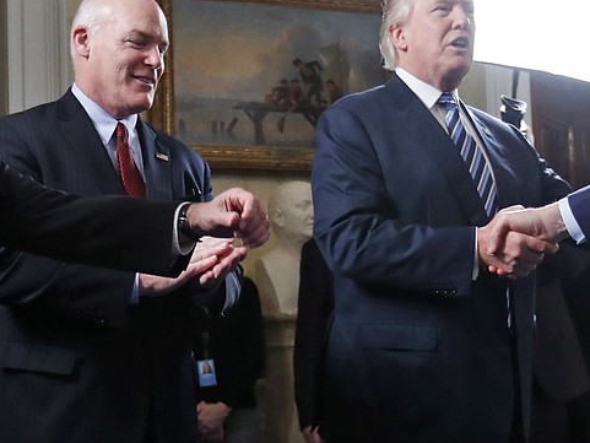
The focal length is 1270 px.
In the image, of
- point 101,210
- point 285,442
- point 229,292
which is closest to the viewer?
point 101,210

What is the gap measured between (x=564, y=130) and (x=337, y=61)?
142cm

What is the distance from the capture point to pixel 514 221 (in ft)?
7.73

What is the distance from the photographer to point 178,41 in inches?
196

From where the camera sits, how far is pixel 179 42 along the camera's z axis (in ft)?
16.4

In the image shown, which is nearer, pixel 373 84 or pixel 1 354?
pixel 1 354

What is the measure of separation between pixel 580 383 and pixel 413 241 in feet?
6.09

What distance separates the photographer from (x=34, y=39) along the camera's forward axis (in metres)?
4.64

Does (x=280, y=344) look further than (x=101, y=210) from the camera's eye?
Yes

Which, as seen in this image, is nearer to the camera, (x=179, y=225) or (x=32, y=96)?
(x=179, y=225)

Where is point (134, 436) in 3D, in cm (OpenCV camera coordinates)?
(-29, 40, 237)

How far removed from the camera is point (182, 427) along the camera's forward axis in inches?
97.7

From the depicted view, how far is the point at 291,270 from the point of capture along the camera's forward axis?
479 cm

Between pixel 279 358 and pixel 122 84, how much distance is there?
7.27ft

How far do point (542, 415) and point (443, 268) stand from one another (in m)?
2.04

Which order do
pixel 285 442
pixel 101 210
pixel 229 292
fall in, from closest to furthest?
pixel 101 210 → pixel 229 292 → pixel 285 442

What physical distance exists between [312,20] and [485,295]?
9.31 feet

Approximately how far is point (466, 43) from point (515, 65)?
47cm

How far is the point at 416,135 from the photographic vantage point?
2.69m

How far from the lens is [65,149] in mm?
2557

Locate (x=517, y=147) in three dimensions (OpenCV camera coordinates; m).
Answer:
(0.51, -0.17, 2.89)

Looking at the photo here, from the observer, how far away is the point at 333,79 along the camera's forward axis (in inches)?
205

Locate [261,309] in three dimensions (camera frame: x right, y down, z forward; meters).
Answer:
(-0.12, 0.32, 4.68)
